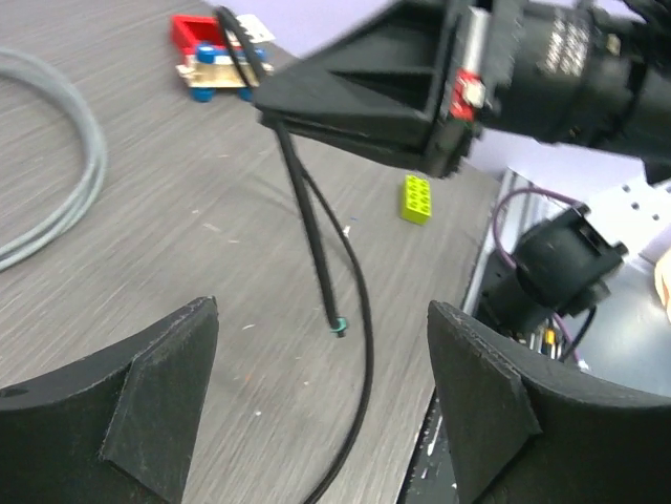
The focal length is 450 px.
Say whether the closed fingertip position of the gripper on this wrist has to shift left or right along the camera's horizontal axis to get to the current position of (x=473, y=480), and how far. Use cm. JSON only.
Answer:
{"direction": "right", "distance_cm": 3.7}

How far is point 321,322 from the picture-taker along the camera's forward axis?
1.403 feet

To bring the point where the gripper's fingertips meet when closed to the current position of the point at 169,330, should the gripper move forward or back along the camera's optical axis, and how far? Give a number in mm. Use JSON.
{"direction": "back", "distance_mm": 39}

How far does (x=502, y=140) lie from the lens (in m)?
0.710

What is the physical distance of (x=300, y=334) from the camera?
41.2cm

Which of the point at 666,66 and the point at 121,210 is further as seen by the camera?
the point at 121,210

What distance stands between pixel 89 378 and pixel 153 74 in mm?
576

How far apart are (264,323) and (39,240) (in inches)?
7.78

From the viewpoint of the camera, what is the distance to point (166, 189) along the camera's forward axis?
45.9 centimetres

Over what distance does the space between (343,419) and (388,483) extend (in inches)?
2.35

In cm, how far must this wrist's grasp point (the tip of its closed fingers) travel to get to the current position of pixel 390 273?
35.7

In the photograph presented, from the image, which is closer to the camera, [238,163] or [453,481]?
[453,481]

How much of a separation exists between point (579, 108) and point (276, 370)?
0.293 metres

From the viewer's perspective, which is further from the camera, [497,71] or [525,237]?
[525,237]

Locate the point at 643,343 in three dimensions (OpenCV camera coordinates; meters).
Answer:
(0.395, 0.118, 0.581)

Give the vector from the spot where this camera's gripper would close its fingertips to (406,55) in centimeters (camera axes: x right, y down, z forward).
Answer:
(3.5, -10.5, 4.9)

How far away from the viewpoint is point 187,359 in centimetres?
11.8

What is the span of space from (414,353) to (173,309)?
23.0 centimetres

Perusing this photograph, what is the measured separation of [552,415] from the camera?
0.068 m

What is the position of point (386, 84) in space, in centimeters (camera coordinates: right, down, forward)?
(2.2, -7.2, 19.6)

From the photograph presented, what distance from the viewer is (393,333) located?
1.481 feet

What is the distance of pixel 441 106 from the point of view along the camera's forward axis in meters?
0.175

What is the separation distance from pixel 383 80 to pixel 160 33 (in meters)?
0.558

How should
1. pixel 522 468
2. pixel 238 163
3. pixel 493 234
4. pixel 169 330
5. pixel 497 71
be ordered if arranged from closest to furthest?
pixel 522 468 → pixel 169 330 → pixel 497 71 → pixel 238 163 → pixel 493 234

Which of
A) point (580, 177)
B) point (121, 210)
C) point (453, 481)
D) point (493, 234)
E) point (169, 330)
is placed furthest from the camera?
point (580, 177)

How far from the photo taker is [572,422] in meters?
0.063

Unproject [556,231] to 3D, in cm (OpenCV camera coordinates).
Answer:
(19.9, -1.8, 41.1)
